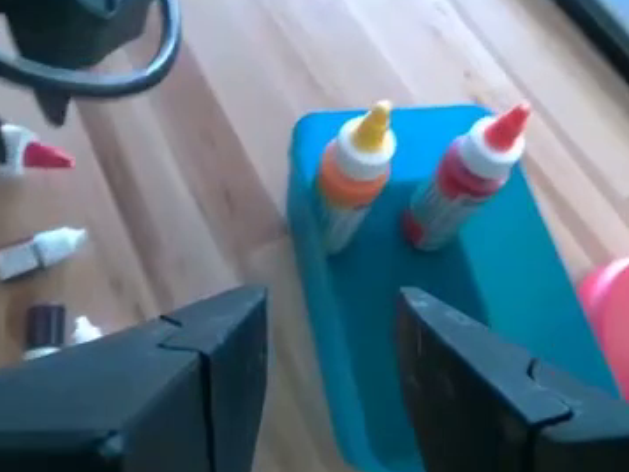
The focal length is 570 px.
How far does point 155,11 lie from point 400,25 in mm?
189

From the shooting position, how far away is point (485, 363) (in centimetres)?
7.5

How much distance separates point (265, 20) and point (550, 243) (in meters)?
0.26

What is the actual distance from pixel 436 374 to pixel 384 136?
0.626 feet

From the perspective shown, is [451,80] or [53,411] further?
[451,80]

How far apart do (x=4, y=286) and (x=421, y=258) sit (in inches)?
9.55

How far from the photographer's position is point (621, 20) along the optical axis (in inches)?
18.99

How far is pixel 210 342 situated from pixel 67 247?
0.846ft

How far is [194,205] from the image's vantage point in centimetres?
34.2

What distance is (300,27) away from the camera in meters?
0.42

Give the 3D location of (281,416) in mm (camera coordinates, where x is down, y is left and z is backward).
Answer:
(94, 18, -302)

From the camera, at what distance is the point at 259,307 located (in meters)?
0.10

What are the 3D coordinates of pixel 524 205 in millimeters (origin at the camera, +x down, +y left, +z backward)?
(-18, -116, -323)

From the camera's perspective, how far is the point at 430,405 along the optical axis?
88 millimetres

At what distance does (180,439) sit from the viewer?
0.05 m

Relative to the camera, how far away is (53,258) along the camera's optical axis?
0.30 m

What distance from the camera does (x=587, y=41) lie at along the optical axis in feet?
1.60

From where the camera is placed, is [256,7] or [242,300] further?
[256,7]

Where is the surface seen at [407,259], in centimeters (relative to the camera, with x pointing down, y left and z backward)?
(1.4, -5.8, -36.3)

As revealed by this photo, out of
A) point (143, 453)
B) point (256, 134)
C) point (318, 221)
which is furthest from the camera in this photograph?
point (256, 134)

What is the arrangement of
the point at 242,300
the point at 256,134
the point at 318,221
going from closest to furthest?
the point at 242,300, the point at 318,221, the point at 256,134

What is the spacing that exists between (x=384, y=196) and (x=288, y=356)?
0.407 feet

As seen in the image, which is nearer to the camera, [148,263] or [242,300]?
[242,300]
